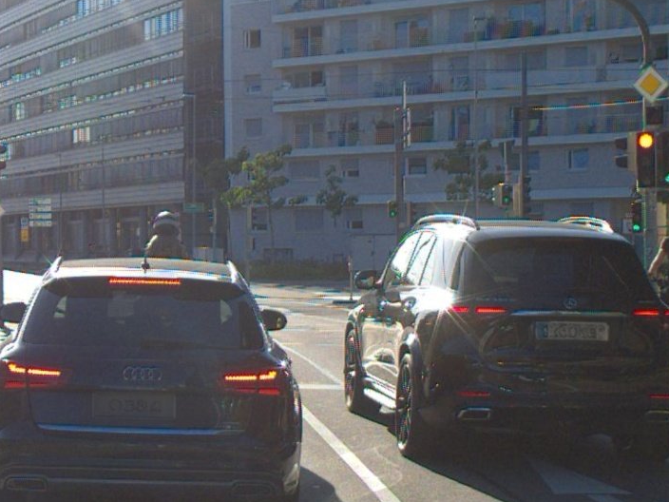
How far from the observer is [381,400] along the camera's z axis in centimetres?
1460

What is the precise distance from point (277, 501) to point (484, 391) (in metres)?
2.79

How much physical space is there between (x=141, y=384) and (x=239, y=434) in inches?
25.4

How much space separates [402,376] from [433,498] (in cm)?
272

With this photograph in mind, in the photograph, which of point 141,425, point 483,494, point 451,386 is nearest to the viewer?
point 141,425

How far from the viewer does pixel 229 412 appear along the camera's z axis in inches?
318

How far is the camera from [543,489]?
10237 mm

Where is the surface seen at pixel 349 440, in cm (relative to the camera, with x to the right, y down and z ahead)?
(12, 145, 1234)

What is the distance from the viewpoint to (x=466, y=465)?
37.1 ft

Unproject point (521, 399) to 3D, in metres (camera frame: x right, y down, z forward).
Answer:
(1.29, 0.99, 10.92)

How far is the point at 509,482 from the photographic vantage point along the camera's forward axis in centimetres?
1057

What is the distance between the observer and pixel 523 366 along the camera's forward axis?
36.1ft

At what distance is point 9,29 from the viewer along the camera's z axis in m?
21.3

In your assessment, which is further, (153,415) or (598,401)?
(598,401)

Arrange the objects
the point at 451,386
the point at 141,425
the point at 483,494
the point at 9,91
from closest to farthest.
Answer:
the point at 141,425 < the point at 483,494 < the point at 451,386 < the point at 9,91

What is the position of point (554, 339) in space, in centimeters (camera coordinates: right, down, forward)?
(154, 60, 1105)

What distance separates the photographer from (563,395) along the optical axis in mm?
11073

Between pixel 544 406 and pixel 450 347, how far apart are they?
76 centimetres

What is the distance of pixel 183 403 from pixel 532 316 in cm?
376

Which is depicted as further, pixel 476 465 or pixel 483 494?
pixel 476 465

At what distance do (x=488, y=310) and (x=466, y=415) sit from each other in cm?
73

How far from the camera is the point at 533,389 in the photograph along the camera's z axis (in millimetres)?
11000

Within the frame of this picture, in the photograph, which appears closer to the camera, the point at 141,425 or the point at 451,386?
the point at 141,425
